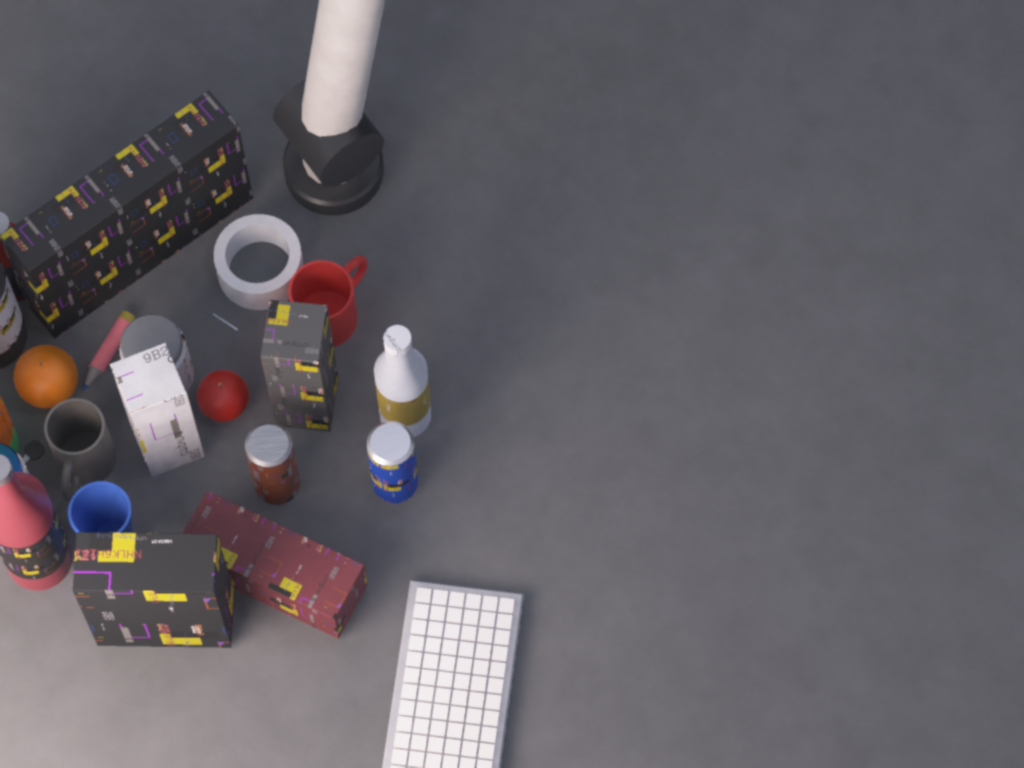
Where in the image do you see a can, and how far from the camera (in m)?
(392, 462), 3.362 m

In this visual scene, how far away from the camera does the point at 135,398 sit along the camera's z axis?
10.892ft

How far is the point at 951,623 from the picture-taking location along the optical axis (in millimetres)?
3426

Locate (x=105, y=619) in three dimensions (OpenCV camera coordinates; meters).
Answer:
(-0.448, 0.260, 3.329)

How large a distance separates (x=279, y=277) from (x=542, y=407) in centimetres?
34.4

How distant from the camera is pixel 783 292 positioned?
358.1 centimetres

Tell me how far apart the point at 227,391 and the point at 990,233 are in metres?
0.93

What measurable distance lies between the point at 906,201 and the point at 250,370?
811 mm

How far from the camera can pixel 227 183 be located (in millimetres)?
3550

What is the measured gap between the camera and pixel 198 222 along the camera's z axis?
3580 mm

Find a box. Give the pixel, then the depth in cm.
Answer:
[158,409], 333.2 cm

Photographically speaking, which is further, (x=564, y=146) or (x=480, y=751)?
(x=564, y=146)

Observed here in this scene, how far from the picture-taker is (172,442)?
11.257 feet

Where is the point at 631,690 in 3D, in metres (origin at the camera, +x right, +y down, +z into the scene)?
(0.135, 0.345, 3.399)

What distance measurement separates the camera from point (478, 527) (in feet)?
11.39

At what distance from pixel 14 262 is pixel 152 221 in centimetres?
16.9

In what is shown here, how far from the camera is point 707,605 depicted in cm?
343.6

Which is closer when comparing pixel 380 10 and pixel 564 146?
pixel 380 10
